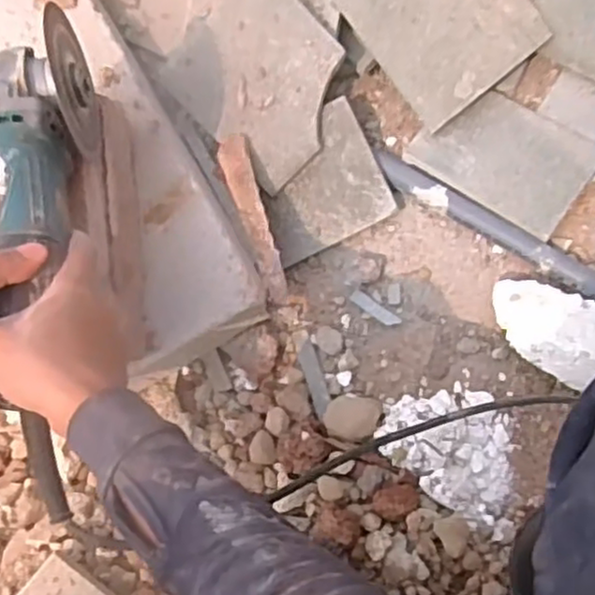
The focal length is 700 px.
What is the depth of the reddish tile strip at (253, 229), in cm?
60.6
